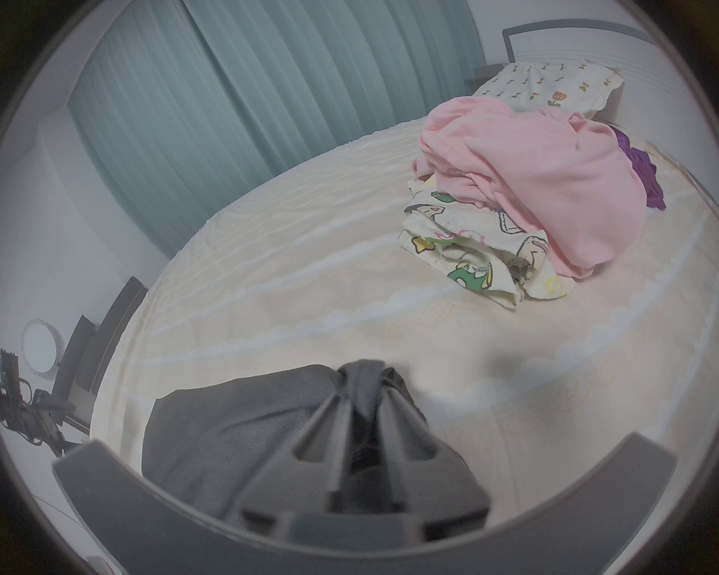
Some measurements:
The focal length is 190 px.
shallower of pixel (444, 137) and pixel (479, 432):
pixel (479, 432)
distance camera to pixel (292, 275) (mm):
218
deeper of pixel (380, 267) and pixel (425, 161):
pixel (425, 161)
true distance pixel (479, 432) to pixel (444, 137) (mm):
230
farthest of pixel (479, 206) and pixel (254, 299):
pixel (254, 299)
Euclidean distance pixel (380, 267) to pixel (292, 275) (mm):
106
